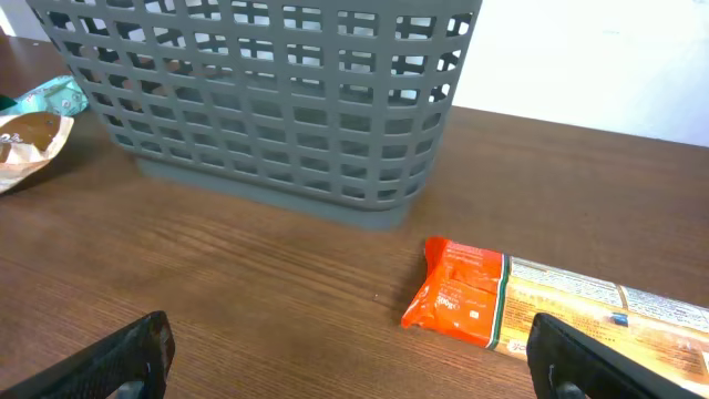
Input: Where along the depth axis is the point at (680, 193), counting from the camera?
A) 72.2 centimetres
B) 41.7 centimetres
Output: B) 41.7 centimetres
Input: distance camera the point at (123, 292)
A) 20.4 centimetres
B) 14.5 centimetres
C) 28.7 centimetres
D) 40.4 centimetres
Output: C) 28.7 centimetres
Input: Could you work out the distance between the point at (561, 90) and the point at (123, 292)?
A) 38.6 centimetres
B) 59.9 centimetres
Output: B) 59.9 centimetres
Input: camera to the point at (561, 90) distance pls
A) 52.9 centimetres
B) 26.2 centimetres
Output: A) 52.9 centimetres
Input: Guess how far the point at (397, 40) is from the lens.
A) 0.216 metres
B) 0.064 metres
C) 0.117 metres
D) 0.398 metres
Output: A) 0.216 metres
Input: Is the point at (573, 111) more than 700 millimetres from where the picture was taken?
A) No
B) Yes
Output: A) No
